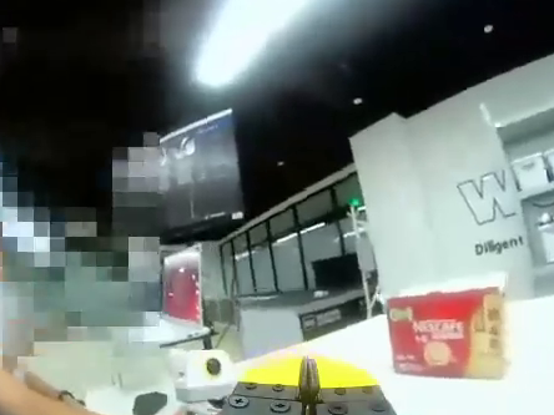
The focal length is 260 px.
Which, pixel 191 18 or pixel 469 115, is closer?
pixel 191 18

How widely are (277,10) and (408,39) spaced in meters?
1.10

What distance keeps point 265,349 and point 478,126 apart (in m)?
3.11

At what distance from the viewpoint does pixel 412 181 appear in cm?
245.1

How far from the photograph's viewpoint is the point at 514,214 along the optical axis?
1.66 metres

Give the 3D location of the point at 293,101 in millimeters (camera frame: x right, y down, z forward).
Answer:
(145, -1054, 2470)

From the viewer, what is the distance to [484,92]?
6.240 feet

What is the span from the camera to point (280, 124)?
9.225 feet

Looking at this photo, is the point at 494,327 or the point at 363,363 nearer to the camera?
the point at 494,327

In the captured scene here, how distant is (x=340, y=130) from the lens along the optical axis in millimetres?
3015

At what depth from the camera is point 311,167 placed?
3895 millimetres

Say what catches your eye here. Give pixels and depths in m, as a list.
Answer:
- red display panel (181, 284): 0.800 m
- wall-mounted screen (202, 178): 0.778 m

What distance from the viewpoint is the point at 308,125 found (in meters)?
2.89

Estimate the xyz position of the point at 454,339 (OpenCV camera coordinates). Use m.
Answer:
(0.302, 0.225, 0.336)

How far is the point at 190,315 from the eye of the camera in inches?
28.18

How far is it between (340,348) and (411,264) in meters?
2.04

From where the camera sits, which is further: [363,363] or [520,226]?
[520,226]

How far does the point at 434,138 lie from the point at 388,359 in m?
2.63
